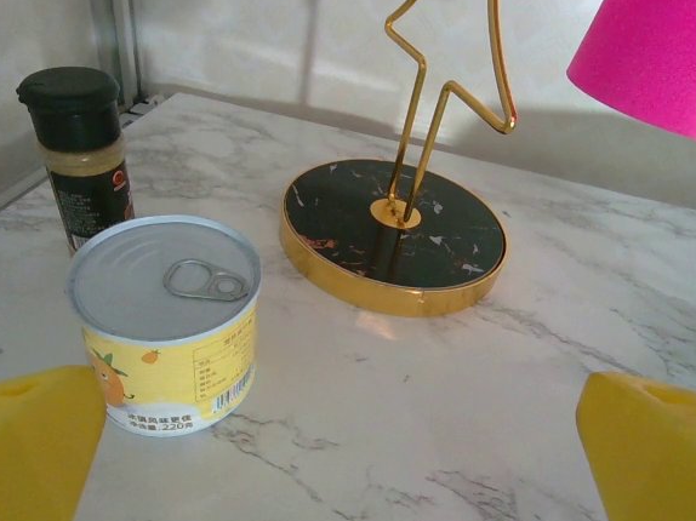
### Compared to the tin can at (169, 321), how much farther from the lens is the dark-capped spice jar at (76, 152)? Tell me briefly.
Just about 4.3 centimetres.

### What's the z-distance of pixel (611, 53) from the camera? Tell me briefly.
Somewhere near 17.3 centimetres.

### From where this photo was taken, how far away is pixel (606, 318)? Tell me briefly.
Looks like 30.7 centimetres.

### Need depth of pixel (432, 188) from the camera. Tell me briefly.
Looks like 36.0 centimetres.

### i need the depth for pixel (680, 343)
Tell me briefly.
Approximately 30.0 centimetres.

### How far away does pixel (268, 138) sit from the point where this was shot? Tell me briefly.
Roughly 42.5 centimetres.

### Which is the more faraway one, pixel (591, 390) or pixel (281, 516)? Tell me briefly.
Probably pixel (281, 516).

